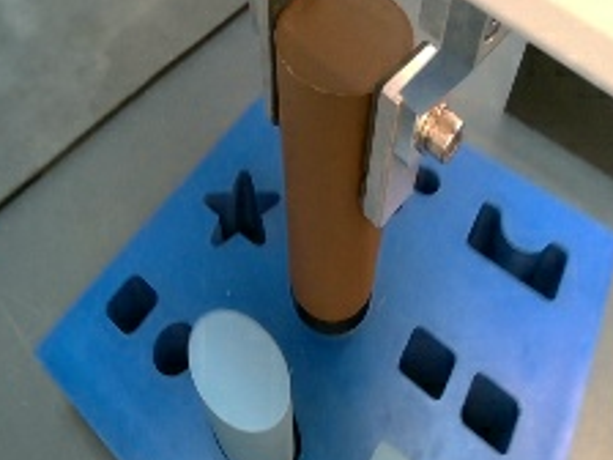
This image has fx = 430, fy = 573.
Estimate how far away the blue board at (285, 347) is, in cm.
21.1
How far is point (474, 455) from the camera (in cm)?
18.9
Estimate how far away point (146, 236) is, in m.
0.246
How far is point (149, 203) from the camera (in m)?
0.322
